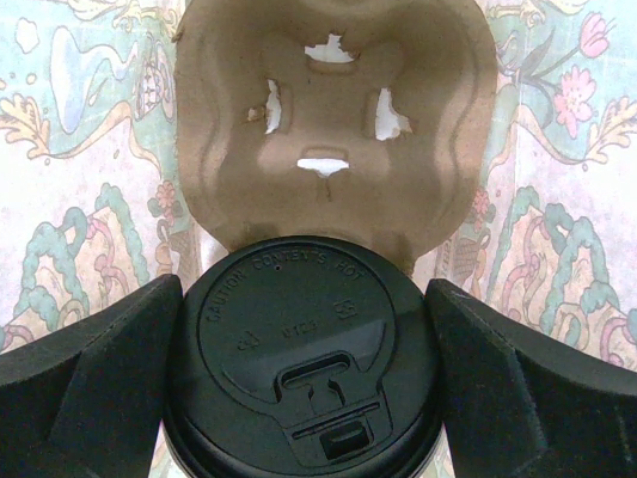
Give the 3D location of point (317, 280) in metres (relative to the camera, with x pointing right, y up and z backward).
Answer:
(0.000, -0.013, -0.151)

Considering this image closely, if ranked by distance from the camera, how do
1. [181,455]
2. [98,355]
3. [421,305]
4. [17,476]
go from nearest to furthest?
[17,476] < [98,355] < [181,455] < [421,305]

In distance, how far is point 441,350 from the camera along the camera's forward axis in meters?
0.136

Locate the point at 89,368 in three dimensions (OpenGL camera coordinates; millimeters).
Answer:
(-44, -25, -89)

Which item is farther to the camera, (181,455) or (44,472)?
(181,455)

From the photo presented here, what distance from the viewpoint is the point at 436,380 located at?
0.128 meters

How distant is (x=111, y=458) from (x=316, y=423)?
47mm

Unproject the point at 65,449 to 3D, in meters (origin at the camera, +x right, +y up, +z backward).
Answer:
(-0.044, -0.037, -0.081)

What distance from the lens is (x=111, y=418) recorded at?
3.91 inches

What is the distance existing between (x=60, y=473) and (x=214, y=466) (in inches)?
1.71

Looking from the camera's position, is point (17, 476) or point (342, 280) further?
point (342, 280)

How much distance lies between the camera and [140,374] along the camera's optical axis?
117 millimetres

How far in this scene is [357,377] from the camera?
0.127m

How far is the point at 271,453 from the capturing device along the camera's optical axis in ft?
0.374

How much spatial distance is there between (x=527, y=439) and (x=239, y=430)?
0.067 m

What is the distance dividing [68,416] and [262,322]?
0.063 meters

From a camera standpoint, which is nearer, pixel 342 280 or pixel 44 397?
pixel 44 397

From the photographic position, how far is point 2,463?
0.212 feet

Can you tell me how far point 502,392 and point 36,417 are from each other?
84mm

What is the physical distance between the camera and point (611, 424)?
61 millimetres

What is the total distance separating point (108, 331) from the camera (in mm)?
97

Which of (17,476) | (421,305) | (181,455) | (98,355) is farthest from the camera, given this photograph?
(421,305)
